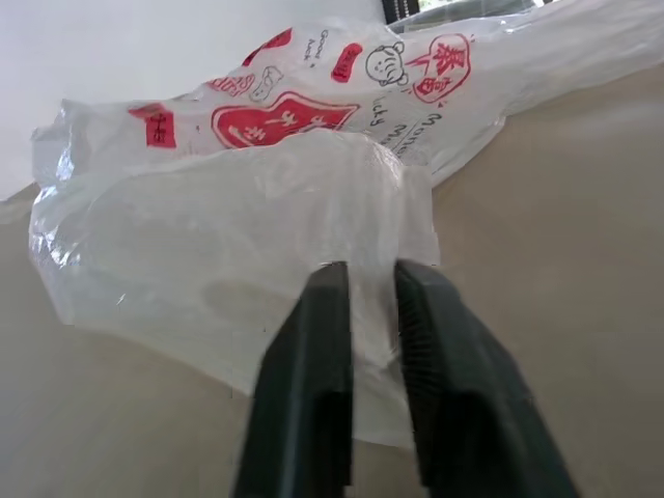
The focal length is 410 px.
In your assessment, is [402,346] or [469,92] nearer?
[402,346]

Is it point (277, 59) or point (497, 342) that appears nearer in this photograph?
point (497, 342)

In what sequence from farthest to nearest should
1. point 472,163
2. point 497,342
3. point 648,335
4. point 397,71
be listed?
point 397,71
point 472,163
point 648,335
point 497,342

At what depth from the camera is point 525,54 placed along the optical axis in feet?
0.812

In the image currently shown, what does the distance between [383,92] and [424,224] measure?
0.175m

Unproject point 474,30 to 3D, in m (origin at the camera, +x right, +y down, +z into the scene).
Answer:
(0.092, -0.142, 0.261)

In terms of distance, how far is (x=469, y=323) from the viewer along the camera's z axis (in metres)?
0.070

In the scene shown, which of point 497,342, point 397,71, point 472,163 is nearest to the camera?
point 497,342

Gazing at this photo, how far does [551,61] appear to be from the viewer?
0.792ft

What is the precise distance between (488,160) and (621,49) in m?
0.127

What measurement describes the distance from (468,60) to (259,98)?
0.149m

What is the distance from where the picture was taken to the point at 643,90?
0.214 m

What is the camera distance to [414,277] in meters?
0.083

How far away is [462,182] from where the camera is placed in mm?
186

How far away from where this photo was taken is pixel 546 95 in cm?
23.6

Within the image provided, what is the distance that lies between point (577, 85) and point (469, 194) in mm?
129

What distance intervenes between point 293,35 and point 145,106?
140mm

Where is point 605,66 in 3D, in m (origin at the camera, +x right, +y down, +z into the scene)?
(0.159, -0.108, 0.237)

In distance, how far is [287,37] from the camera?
33.4 cm

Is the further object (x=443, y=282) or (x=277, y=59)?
(x=277, y=59)

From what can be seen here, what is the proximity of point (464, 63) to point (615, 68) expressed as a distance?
0.280 ft

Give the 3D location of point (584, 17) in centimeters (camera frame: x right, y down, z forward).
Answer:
(15.4, -14.3, 24.7)

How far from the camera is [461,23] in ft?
0.890
